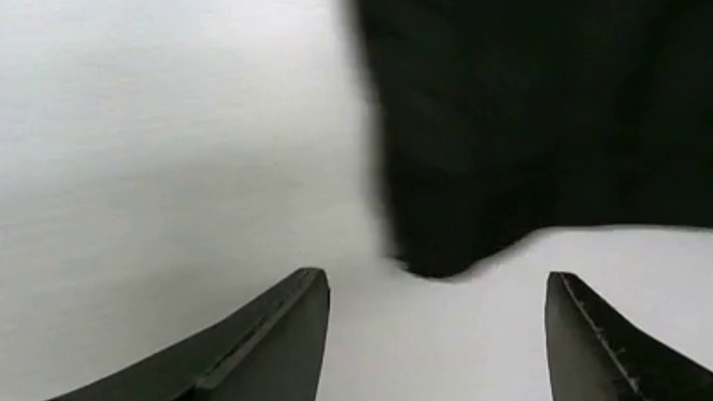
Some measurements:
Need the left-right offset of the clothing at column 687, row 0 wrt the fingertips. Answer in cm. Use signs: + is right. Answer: 9.5
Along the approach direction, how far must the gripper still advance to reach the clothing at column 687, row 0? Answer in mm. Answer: 156
